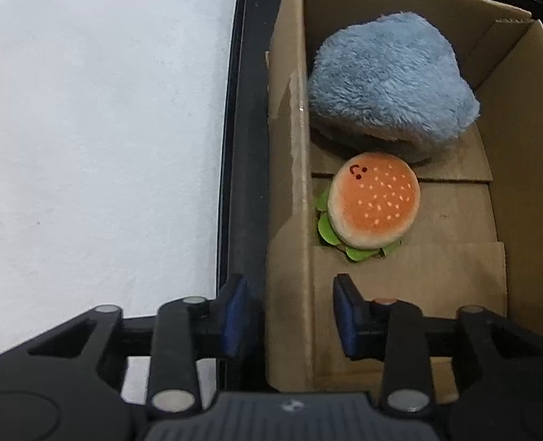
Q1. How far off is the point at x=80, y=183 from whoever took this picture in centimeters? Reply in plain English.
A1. It's roughly 23.2 centimetres from the lens.

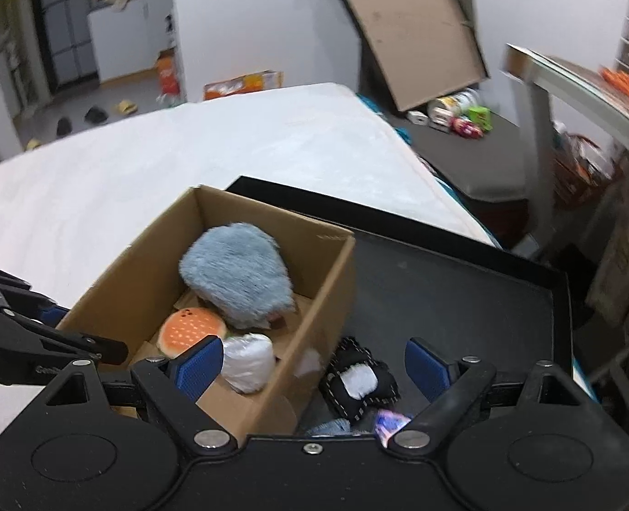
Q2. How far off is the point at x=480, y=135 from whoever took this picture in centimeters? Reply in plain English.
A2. It's roughly 68.3 centimetres from the lens.

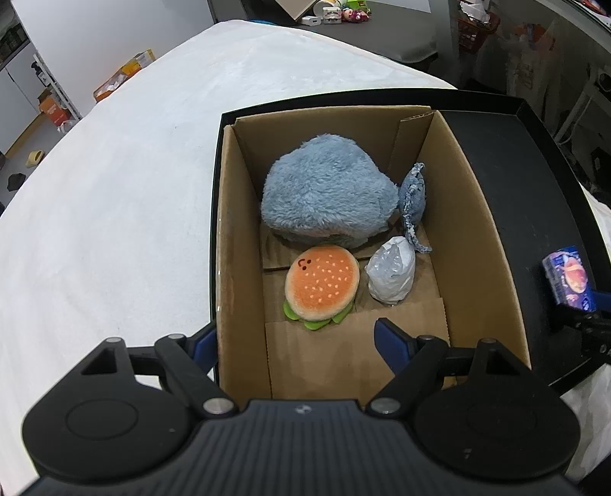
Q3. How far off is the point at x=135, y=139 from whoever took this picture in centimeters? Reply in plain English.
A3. It's roughly 35.6 centimetres from the lens.

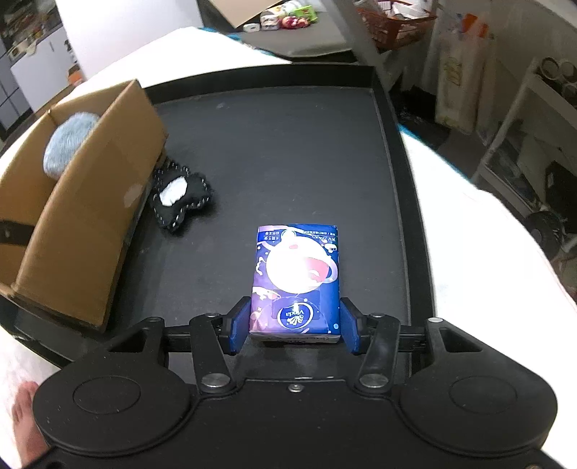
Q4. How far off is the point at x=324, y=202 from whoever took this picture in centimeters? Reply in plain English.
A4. It's roughly 21.5 centimetres from the lens.

